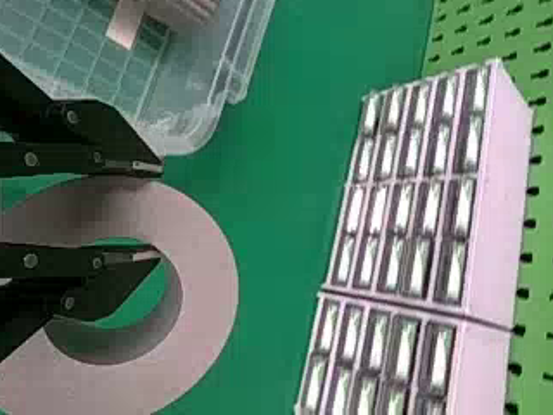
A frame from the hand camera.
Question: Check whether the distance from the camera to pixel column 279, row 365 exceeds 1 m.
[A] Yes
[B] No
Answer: [B] No

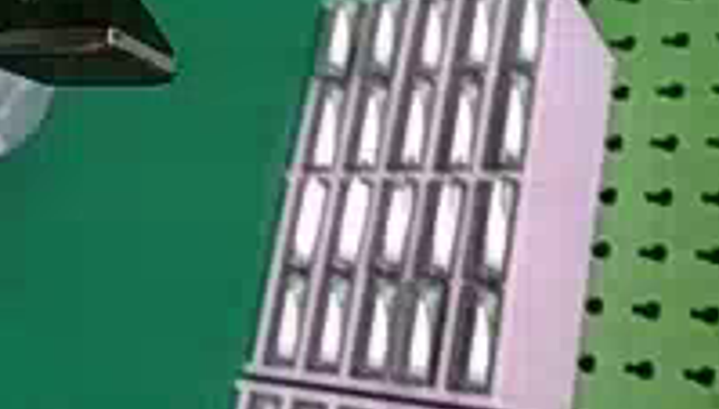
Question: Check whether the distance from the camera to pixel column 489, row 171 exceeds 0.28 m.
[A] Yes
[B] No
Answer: [A] Yes

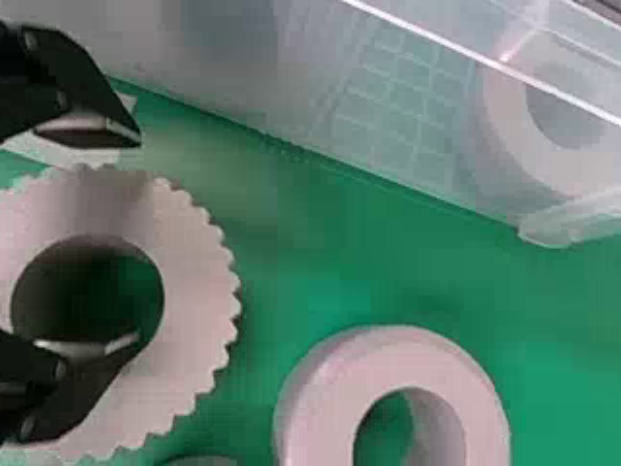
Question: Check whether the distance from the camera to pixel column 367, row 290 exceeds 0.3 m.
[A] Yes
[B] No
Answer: [B] No

